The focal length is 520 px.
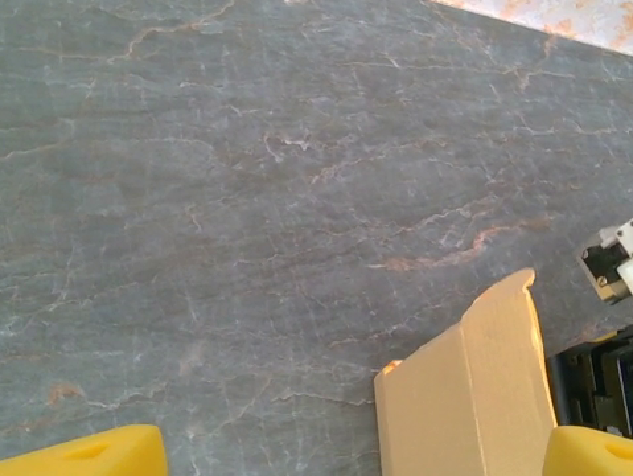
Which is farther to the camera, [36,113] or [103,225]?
[36,113]

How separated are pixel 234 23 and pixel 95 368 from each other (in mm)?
317

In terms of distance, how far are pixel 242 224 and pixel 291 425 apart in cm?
14.7

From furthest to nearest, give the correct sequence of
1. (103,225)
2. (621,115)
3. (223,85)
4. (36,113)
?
(621,115)
(223,85)
(36,113)
(103,225)

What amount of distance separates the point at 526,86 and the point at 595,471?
0.511m

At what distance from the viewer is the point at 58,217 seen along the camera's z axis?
0.364m

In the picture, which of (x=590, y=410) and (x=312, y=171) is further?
(x=312, y=171)

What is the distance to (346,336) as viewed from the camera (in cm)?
36.4

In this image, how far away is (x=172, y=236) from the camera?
373mm

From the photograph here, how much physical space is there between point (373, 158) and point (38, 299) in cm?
26.7

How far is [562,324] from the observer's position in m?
0.401

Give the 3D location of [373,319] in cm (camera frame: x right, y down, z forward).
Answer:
(4.1, 5.9, 37.3)

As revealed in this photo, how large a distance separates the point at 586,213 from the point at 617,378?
240mm

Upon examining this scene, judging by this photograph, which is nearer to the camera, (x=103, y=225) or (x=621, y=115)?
(x=103, y=225)

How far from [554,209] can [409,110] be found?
0.158 metres

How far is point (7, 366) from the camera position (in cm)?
31.6

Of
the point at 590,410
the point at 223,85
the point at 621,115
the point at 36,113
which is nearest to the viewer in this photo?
the point at 590,410

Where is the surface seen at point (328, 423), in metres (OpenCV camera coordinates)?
(0.008, 0.121, 0.335)

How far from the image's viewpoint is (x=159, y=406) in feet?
1.054

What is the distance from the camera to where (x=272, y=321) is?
14.12 inches

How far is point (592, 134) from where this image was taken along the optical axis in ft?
1.658

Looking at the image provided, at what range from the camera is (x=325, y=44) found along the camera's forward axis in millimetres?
486

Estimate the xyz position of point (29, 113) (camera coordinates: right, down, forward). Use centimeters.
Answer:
(-21.0, -9.1, 39.5)
